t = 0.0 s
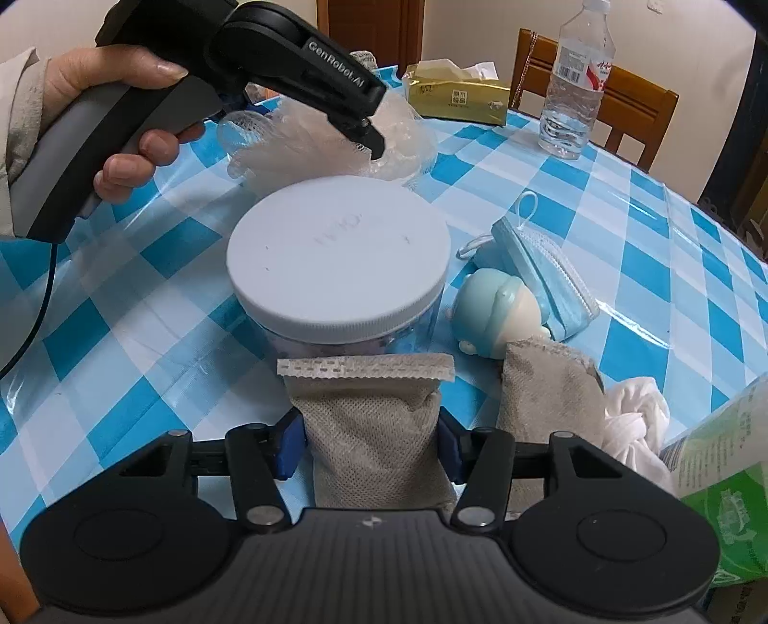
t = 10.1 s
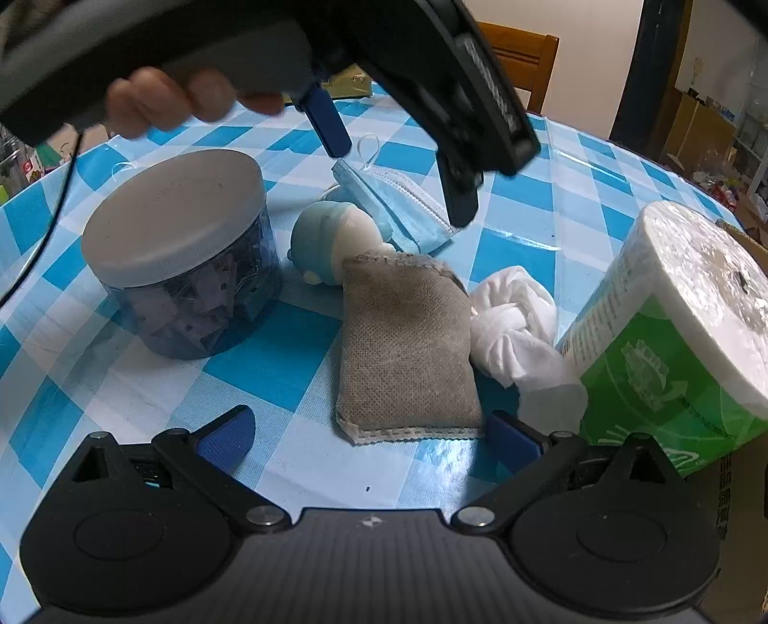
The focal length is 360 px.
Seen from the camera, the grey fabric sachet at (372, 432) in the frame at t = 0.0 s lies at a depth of 0.13 meters.
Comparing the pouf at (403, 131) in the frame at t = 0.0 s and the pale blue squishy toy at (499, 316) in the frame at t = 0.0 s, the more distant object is the pouf.
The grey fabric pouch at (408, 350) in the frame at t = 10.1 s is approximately 0.06 meters in width.
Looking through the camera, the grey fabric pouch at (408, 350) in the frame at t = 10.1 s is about 0.15 meters away.
